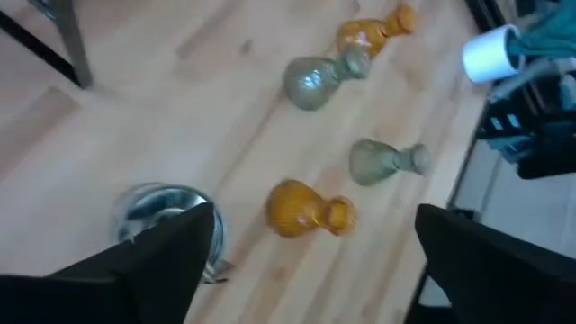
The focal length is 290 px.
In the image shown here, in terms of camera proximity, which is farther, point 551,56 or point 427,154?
point 551,56

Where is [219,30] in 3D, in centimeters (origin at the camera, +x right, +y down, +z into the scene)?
(-7.8, -14.8, 31.8)

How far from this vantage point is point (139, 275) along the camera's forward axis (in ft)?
0.205

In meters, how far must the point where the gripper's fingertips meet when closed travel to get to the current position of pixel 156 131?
0.228

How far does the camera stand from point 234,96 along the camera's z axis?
326 mm

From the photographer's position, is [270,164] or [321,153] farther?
[321,153]

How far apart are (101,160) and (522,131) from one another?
100.6 cm

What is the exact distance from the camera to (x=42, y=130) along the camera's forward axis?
0.235 meters

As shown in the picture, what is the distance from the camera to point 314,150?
1.259ft

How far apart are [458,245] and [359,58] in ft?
0.860

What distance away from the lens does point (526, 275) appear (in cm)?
6.3

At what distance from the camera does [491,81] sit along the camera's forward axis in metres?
0.665

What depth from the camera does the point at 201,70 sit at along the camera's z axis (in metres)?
0.306

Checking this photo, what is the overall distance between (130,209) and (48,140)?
0.279 feet

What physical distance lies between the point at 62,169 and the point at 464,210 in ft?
1.954

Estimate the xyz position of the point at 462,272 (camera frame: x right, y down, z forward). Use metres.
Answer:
(0.049, 0.031, 0.083)

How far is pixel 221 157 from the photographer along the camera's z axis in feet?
1.037

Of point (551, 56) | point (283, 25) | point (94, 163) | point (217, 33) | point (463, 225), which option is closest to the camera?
point (463, 225)

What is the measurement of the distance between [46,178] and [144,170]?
2.87 inches

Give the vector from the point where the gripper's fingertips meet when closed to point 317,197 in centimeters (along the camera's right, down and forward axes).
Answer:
(2.1, 1.9, 22.9)

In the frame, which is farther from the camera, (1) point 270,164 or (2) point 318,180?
(2) point 318,180

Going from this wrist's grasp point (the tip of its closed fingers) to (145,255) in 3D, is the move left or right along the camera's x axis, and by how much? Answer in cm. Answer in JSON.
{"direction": "left", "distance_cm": 4.3}

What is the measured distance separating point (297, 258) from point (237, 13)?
30.0cm

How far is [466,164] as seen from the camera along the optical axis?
59.3 cm

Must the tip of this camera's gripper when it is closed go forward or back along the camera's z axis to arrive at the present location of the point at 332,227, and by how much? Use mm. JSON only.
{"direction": "forward", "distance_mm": 179}

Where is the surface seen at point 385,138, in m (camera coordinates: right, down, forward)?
(0.151, -0.043, 0.461)

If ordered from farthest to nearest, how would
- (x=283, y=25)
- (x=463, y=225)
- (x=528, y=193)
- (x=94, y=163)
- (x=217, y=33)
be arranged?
1. (x=528, y=193)
2. (x=283, y=25)
3. (x=217, y=33)
4. (x=94, y=163)
5. (x=463, y=225)
